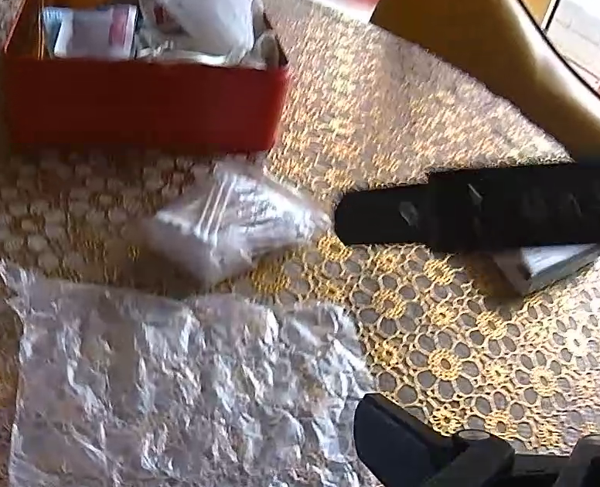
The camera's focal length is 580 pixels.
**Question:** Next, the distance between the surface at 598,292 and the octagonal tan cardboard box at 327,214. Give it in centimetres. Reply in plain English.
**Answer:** I can't spot any octagonal tan cardboard box.

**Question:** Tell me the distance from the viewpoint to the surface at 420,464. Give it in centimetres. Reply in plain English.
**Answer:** 11.0 cm from the camera.

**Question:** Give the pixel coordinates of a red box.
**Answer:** 144,108

